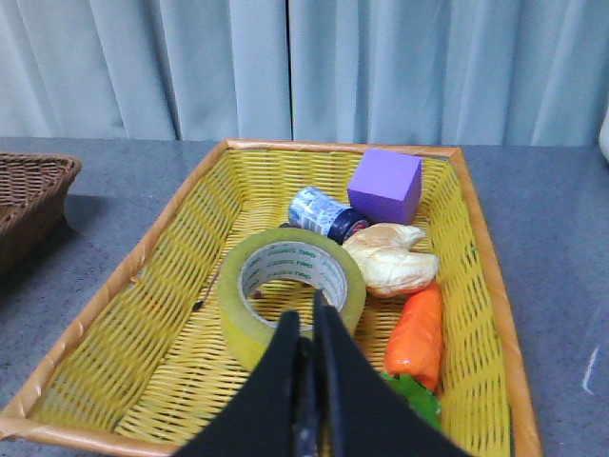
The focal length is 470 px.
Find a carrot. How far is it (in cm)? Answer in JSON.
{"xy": [418, 334], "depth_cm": 32.9}
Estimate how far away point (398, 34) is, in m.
0.653
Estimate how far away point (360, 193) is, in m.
0.473
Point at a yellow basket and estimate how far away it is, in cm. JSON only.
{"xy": [144, 314], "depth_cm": 37.5}
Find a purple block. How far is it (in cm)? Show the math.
Location: (384, 186)
Opposite edges: (351, 180), (421, 193)
Size in the image = √((421 − 351)² + (193 − 180)²) = 71 px
Real size ≈ 7.8 cm
Distance = focal length × real size ÷ size in the image = 470 × 7.8 ÷ 71 = 51.6 cm
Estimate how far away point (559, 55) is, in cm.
64.4
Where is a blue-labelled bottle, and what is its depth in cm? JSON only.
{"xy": [324, 212], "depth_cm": 47.3}
